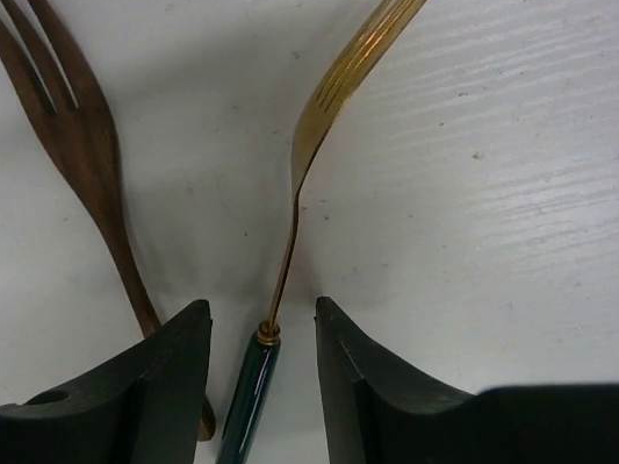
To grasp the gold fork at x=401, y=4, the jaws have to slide right.
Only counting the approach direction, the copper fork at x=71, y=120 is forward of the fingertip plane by 3 cm.
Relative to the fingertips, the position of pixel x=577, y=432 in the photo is lower.
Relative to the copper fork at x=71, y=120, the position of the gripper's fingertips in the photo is lower.
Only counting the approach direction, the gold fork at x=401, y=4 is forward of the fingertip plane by 4 cm.
